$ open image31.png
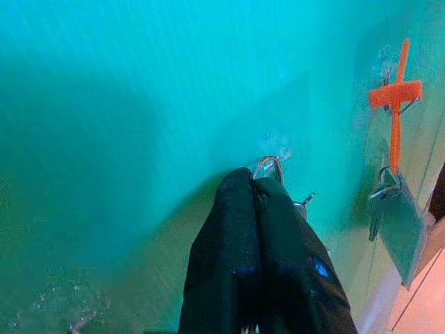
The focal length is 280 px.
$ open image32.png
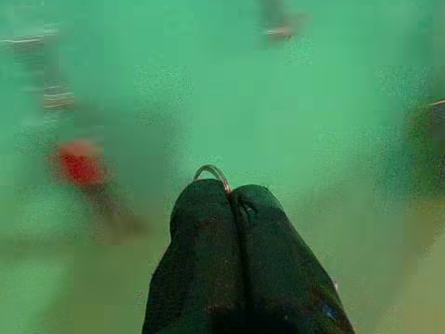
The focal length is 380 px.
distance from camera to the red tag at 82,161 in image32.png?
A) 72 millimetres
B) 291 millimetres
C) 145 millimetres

C) 145 millimetres

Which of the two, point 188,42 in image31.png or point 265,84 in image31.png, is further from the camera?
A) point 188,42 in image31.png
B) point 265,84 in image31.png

B) point 265,84 in image31.png

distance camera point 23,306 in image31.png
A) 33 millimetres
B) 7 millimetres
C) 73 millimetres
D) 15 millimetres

C) 73 millimetres

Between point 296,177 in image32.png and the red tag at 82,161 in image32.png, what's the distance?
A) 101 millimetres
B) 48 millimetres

A) 101 millimetres

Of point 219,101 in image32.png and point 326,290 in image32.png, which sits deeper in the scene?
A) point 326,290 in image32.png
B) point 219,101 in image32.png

B) point 219,101 in image32.png

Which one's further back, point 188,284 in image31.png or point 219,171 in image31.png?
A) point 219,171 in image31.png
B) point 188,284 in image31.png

A) point 219,171 in image31.png

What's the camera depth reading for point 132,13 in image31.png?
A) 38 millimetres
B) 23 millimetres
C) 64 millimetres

C) 64 millimetres

